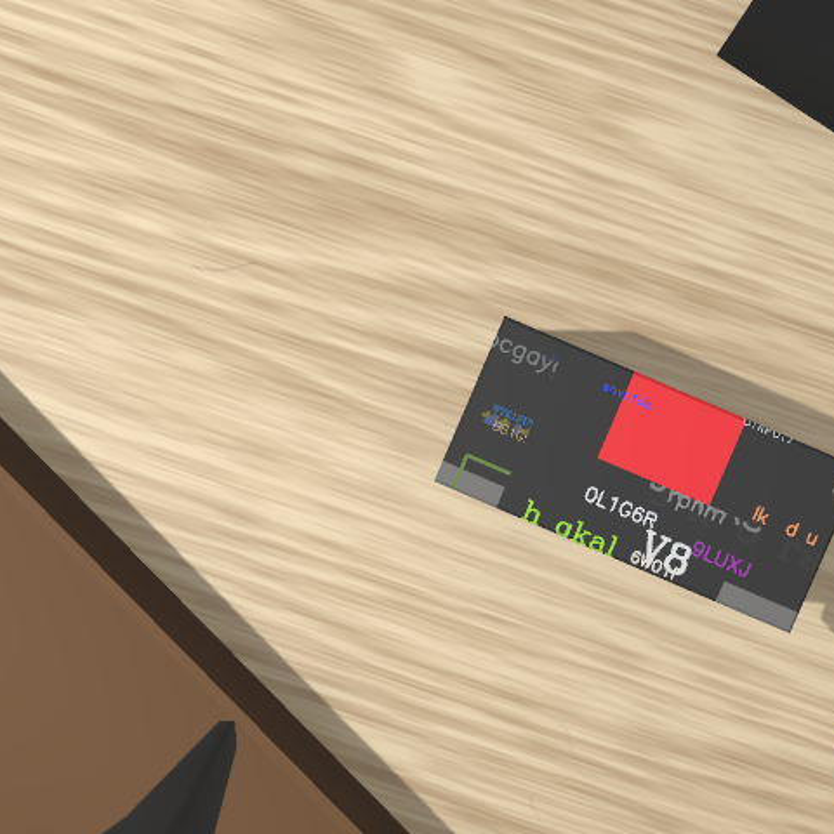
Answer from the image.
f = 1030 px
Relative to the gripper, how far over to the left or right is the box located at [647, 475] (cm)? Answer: 3.4 to the right
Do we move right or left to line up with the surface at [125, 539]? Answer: left
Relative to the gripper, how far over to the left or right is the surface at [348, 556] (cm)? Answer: 4.4 to the left
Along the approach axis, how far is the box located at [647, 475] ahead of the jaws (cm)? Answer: 11.3
